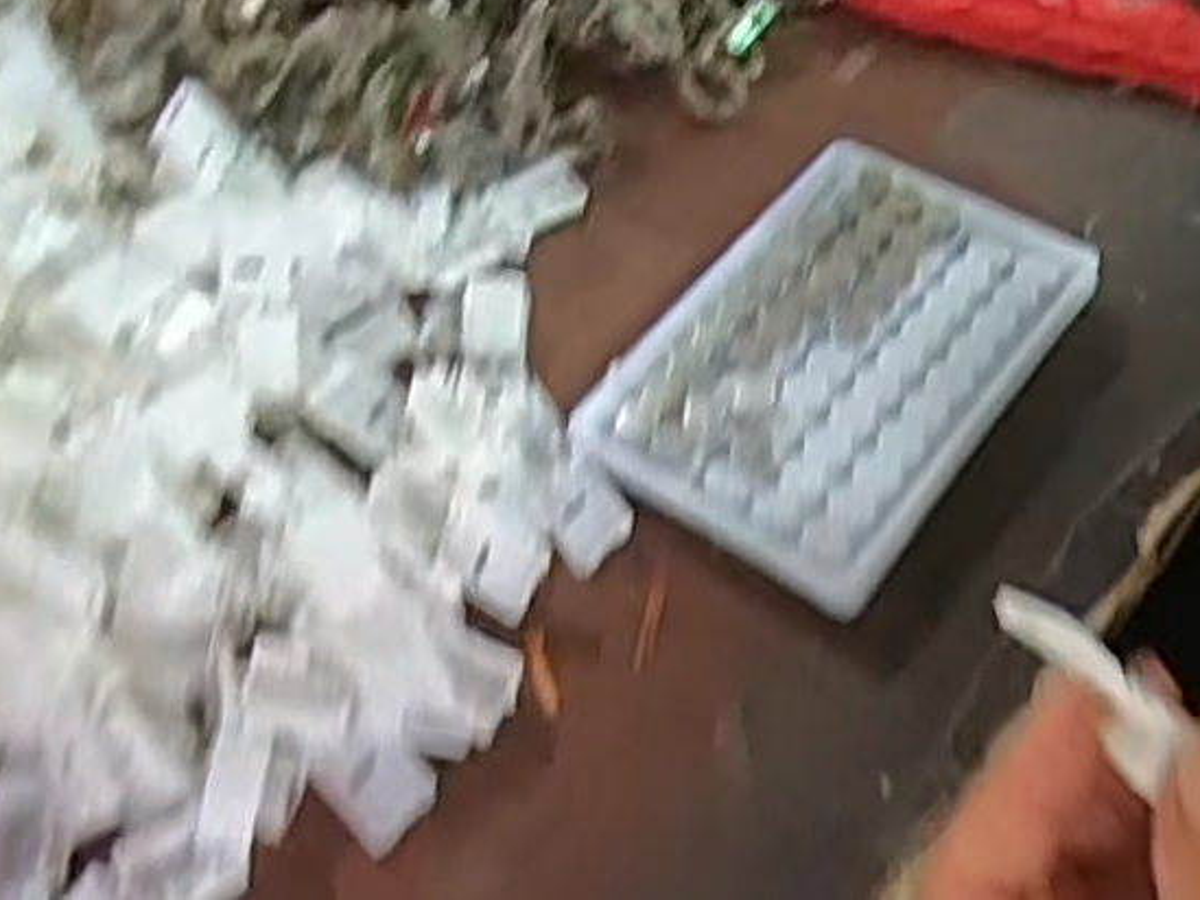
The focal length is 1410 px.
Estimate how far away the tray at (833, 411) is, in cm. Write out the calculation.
Endpoints: (956, 183), (700, 538)
True span ≈ 12.3 cm
Apparent span = √((956 - 700)² + (538 - 183)²) = 438 px
Depth = focal length · true span / apparent span = 1410 · 12.3 / 438 = 39.6 cm
